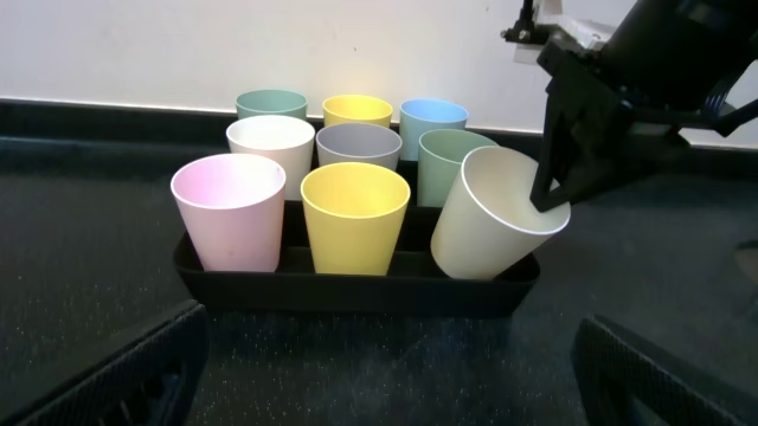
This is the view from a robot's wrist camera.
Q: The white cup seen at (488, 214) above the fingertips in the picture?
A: Yes.
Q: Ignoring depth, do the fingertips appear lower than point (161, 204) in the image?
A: Yes.
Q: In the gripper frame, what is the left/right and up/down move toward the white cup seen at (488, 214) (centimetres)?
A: 6.3cm right, 3.1cm down.
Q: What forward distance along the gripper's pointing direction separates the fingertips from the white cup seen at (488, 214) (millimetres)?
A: Approx. 144mm.
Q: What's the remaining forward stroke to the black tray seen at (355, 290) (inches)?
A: Approx. 5.6in.
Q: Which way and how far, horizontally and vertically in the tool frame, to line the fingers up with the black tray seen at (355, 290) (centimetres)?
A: 2.0cm left, 9.1cm down.
